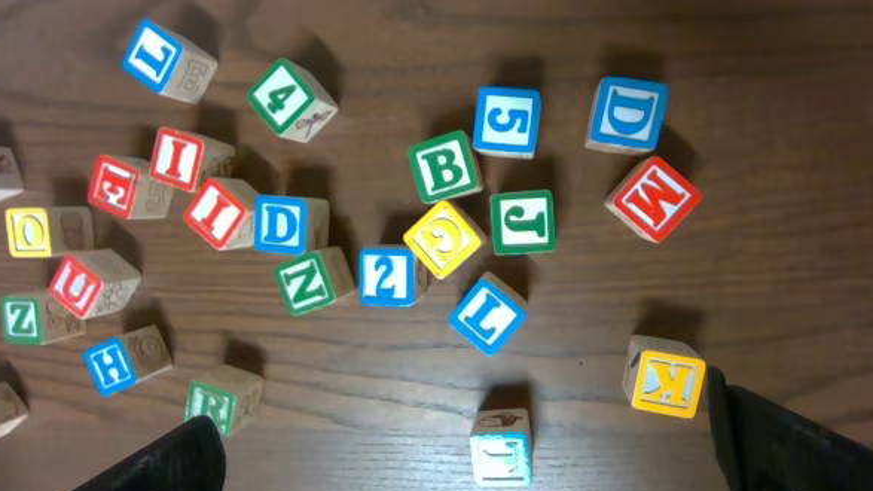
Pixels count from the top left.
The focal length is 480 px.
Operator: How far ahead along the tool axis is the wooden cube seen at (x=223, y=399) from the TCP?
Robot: 14.9 cm
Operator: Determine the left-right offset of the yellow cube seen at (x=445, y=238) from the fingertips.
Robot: Left: 0.4 cm
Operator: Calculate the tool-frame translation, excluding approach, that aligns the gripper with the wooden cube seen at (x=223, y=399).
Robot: Left: 13.3 cm and down: 11.5 cm
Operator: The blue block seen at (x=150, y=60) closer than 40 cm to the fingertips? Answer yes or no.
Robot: Yes
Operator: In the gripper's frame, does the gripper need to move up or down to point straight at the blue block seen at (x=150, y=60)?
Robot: Up
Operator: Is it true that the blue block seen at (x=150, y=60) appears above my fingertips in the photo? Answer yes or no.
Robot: Yes
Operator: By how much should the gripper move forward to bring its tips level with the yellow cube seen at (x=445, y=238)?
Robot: 15.7 cm
